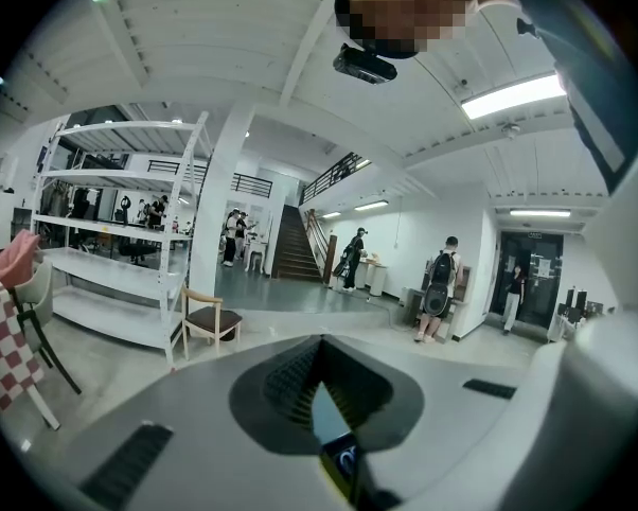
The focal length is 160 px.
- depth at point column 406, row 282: 3.274 metres
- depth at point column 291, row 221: 4.510 metres
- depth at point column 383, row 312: 2.495 metres
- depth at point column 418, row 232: 3.172 metres
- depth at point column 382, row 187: 3.220 metres
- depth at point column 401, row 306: 2.907 metres
